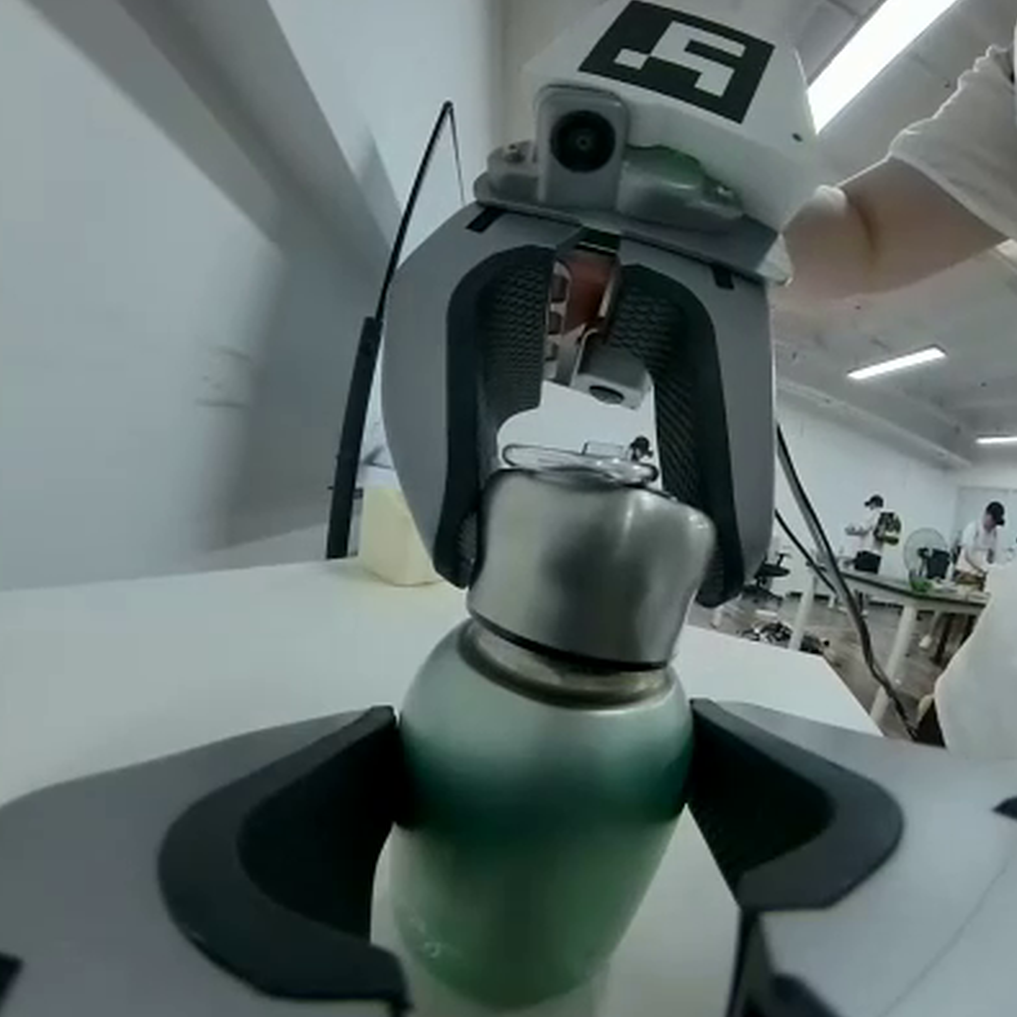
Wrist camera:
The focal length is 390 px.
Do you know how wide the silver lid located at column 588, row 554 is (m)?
It's about 0.048m across.
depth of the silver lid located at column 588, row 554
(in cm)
7.5cm from the camera.
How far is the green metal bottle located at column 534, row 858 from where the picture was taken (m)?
0.070m, roughly.
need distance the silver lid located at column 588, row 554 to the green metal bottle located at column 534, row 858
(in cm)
7.1cm
